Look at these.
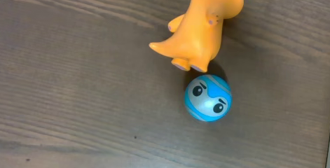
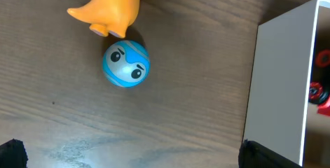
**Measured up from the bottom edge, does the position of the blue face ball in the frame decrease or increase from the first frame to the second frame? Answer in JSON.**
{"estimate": "increase"}

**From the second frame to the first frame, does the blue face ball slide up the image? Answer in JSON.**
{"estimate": "no"}

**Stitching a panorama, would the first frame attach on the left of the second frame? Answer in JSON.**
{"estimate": "yes"}

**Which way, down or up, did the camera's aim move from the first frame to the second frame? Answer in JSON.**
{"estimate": "down"}

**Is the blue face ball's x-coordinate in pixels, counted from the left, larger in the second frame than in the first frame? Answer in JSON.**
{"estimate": "no"}

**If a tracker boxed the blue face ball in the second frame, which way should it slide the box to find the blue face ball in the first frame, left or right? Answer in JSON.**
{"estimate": "right"}

